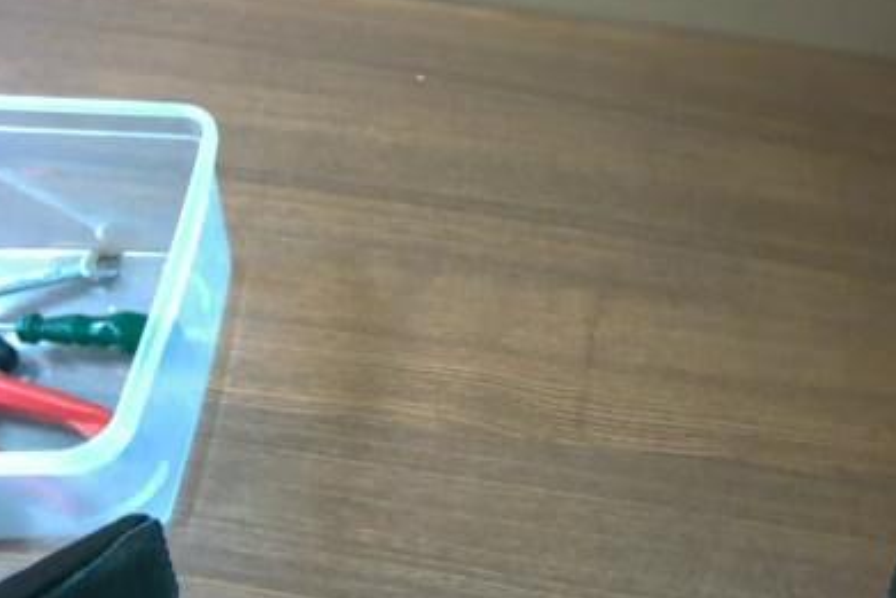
Tell the distance of the fingers tips to the screwdriver at (83, 331).
roughly 34.3cm
